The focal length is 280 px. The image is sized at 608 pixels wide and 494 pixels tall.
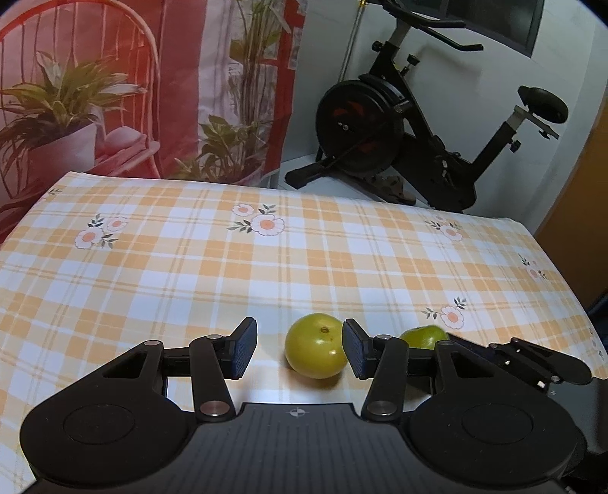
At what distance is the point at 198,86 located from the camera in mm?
531

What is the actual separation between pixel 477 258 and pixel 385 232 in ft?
0.482

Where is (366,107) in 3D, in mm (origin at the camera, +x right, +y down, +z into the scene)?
(301, -652, 1089)

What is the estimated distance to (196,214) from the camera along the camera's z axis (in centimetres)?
31.4

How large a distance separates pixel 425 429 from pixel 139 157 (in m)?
0.631

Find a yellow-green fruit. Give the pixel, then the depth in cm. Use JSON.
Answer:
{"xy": [315, 346], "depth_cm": 18.0}

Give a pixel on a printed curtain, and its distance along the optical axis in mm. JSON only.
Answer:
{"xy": [133, 95], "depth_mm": 408}

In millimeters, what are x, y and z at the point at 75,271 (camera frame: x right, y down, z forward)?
(-227, 15, 224)

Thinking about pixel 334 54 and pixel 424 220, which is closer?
pixel 424 220

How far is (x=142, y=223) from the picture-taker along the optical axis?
290 mm

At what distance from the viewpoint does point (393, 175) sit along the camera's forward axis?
1349mm

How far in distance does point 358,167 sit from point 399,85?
0.456 meters

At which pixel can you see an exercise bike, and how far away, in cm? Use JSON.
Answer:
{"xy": [418, 133], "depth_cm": 100.8}

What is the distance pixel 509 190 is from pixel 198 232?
1.352m

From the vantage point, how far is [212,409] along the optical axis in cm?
5.7

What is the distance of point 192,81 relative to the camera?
1.667ft

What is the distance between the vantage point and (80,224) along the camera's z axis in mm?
271

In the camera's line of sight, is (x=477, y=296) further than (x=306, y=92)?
No

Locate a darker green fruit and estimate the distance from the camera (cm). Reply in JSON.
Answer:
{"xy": [424, 336], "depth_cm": 18.9}

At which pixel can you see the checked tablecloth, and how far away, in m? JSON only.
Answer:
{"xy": [266, 266], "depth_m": 0.275}

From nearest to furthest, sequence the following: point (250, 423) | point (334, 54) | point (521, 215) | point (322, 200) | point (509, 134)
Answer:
point (250, 423)
point (322, 200)
point (509, 134)
point (521, 215)
point (334, 54)

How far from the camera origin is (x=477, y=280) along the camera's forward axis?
309 mm
